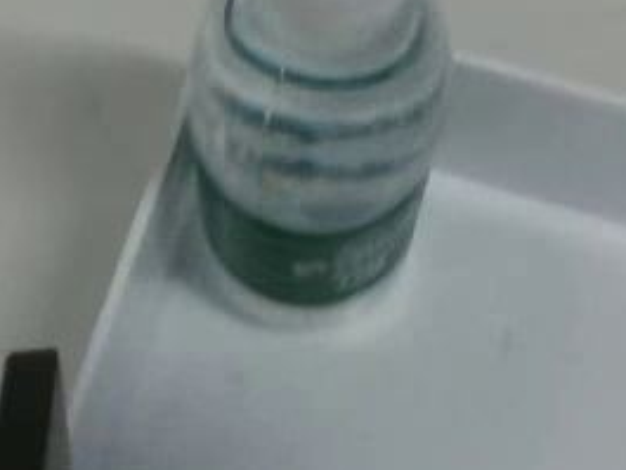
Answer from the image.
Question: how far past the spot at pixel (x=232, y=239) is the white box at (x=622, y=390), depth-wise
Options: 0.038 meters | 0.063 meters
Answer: 0.063 meters

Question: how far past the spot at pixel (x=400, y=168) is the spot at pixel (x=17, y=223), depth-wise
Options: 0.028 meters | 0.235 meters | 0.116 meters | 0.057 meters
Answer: 0.116 meters

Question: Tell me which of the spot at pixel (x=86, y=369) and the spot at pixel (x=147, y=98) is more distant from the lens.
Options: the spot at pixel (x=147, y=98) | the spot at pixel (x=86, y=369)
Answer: the spot at pixel (x=147, y=98)

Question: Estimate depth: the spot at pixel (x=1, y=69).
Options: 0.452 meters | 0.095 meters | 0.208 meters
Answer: 0.452 meters

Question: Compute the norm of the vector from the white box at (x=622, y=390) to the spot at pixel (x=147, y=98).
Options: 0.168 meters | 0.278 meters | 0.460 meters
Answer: 0.168 meters

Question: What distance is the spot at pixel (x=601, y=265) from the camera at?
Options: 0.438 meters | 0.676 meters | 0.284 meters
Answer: 0.438 meters

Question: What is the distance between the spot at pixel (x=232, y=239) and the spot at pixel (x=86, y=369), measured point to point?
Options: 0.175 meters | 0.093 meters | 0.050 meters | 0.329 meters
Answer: 0.050 meters

